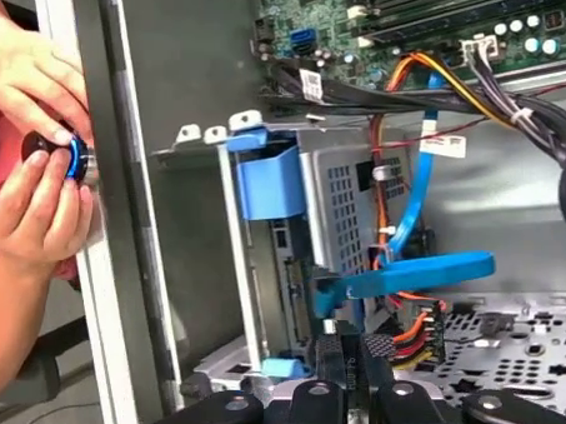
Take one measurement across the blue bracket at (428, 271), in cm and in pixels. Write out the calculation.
Actual size ≈ 7.8 cm
Edges: (314, 300), (492, 256)
Size in pixels = sqrt((492 - 314)^2 + (300 - 256)^2) = 183 px
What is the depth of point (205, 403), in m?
0.11
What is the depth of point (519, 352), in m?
0.26
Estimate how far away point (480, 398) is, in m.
0.11
